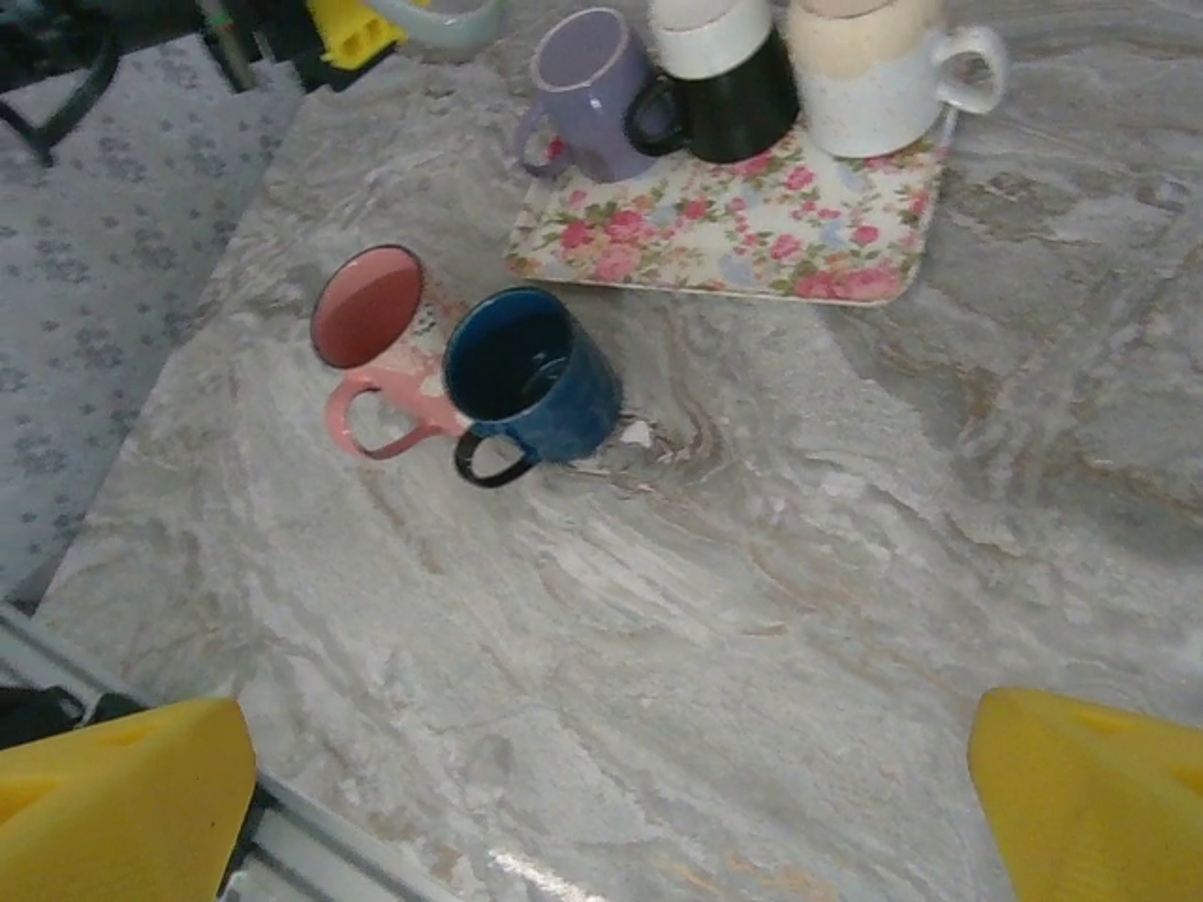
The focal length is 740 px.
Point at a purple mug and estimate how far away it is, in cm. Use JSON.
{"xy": [591, 66], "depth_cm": 49.2}
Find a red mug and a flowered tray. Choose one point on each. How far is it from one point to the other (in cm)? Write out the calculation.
Red mug: pixel (373, 327), depth ≈ 49.4 cm
Flowered tray: pixel (796, 224), depth ≈ 48.0 cm
Difference in the image plane ≈ 28.9 cm
Depth difference = 49.4 − 48.0 = 1.4 cm
Total distance = √(difference in the image plane² + depth difference²) = √(28.9² + 1.4²) = 28.9 cm
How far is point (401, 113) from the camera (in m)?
0.710
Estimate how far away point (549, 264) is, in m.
0.557
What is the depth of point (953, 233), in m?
0.438
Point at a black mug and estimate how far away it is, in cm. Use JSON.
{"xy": [724, 76], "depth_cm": 46.0}
